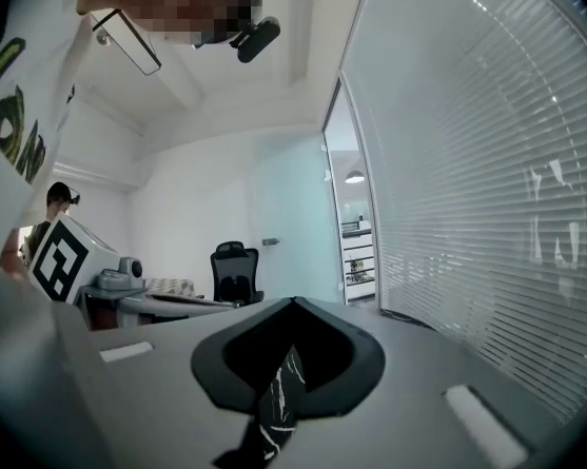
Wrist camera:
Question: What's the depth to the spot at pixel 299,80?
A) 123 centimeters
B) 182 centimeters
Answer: B

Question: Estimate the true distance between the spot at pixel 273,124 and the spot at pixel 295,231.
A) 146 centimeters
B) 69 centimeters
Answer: A

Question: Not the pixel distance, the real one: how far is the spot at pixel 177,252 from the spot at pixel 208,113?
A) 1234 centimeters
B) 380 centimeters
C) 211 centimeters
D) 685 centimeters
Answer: C

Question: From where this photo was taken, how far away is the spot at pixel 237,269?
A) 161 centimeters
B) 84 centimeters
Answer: A

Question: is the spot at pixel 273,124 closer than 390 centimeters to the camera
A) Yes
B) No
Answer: A

